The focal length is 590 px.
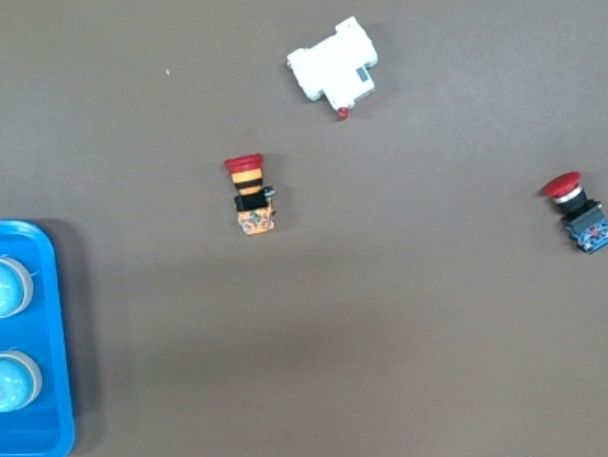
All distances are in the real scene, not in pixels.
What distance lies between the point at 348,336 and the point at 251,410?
0.448ft

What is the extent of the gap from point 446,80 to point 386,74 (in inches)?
2.37

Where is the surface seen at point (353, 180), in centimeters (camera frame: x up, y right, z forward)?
(4.8, 5.1, 59.9)

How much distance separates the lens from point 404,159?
0.59 m

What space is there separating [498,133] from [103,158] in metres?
0.40

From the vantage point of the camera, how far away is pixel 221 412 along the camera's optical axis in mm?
646

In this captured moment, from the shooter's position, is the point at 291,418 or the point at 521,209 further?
the point at 291,418

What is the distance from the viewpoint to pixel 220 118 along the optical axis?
0.61 m

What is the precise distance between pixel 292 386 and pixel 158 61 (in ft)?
1.19

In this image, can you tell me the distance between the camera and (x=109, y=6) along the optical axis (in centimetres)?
61.0

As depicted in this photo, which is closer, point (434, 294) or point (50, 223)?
point (434, 294)

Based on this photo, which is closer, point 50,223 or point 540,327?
point 540,327

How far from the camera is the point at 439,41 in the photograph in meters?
0.57

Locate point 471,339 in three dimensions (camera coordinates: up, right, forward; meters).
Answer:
(-0.118, 0.177, 0.601)

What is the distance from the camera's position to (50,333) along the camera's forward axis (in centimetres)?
62.5

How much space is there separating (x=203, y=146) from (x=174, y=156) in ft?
0.10

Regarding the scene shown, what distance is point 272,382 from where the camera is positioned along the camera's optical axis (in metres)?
0.63

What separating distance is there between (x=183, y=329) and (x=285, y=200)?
0.18 metres

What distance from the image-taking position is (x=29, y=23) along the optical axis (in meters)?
0.62

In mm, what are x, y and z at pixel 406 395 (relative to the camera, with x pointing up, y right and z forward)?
(-181, 110, 617)

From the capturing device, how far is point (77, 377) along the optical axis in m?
0.66
